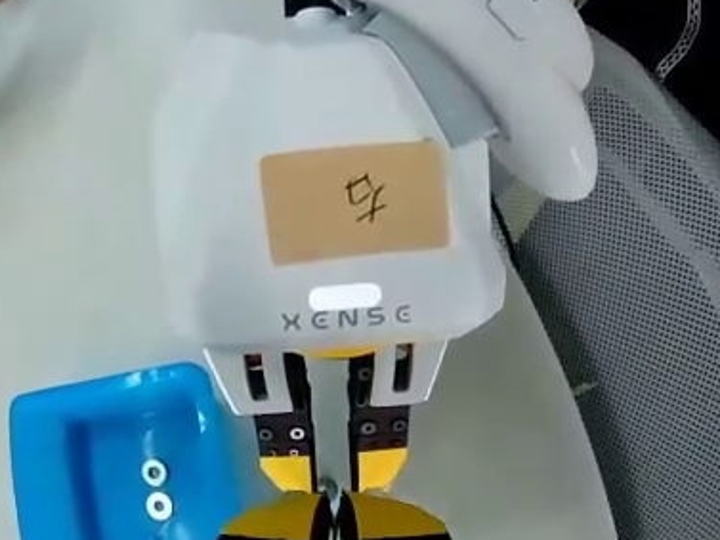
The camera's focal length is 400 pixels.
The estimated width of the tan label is 14 mm.
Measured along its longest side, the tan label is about 25 mm.
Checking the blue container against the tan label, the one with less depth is the tan label.
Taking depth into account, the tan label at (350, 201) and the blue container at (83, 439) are 237 mm apart.
